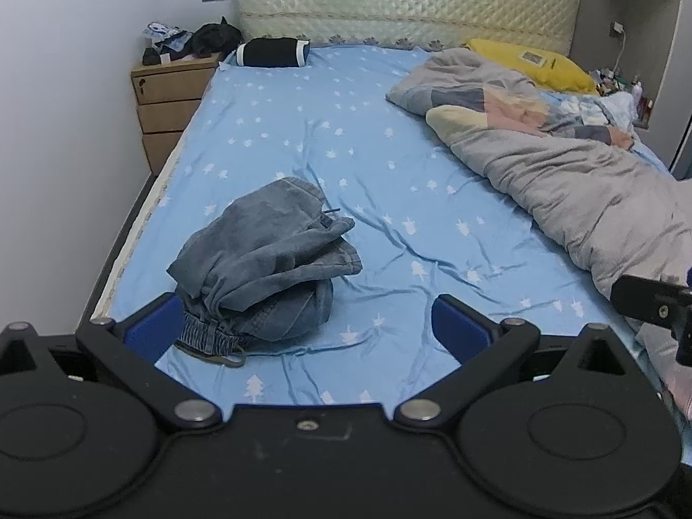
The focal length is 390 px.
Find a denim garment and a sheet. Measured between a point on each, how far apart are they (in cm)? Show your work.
Denim garment: at (264, 261), depth ~ 50.7 cm
Sheet: at (401, 174), depth ~ 91.0 cm
Difference across the image ~ 32.1 cm
Depth difference = 91.0 - 50.7 = 40.3 cm
Total distance = sqrt(difference across the image**2 + depth difference**2) = sqrt(32.1**2 + 40.3**2) = 51.5 cm
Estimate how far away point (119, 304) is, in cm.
61.8
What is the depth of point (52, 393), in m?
0.055
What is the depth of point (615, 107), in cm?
108.1
